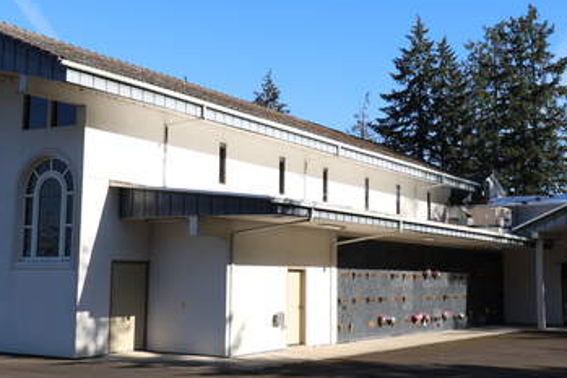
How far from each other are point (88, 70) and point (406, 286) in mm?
12909

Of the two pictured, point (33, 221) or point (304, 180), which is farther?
point (304, 180)

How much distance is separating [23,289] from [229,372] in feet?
18.7

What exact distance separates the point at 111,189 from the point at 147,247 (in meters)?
1.76

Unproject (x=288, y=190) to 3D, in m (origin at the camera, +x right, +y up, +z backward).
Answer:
(0.14, -0.04, -22.49)

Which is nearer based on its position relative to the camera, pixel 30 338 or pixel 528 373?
pixel 528 373

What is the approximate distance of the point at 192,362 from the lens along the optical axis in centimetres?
1627

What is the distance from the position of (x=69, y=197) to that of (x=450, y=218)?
741 inches

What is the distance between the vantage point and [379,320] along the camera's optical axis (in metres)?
23.1

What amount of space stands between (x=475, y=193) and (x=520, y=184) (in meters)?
11.4

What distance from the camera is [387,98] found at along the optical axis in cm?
4596

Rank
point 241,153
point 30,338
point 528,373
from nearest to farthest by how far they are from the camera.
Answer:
point 528,373 → point 30,338 → point 241,153

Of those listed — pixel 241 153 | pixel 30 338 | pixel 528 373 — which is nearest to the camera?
pixel 528 373

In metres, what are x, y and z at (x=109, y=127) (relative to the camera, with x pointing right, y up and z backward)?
(-3.83, 1.37, -17.50)

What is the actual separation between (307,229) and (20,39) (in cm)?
823

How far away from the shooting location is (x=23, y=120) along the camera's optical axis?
1820 cm

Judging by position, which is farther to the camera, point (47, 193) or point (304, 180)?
point (304, 180)

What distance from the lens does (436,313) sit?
2595 centimetres

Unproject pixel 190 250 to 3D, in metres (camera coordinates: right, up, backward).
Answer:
(-2.08, -1.38, -17.90)

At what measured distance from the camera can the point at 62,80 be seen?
605 inches

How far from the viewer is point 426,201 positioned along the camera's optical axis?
30973 millimetres

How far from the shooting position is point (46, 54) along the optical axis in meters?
15.6

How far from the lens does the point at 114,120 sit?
57.8 feet
